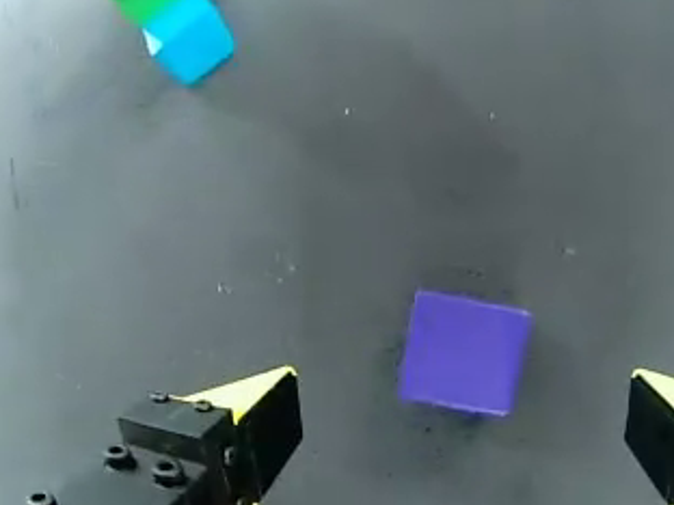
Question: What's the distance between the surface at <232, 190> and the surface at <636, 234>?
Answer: Roughly 151 millimeters.

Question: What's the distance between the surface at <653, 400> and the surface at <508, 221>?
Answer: Roughly 80 millimeters.

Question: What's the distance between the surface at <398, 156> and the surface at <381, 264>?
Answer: Roughly 39 millimeters.

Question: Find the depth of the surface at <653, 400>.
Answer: Depth: 80 millimeters.

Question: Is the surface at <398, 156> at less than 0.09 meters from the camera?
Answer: No.

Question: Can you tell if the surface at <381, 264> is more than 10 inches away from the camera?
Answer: No.

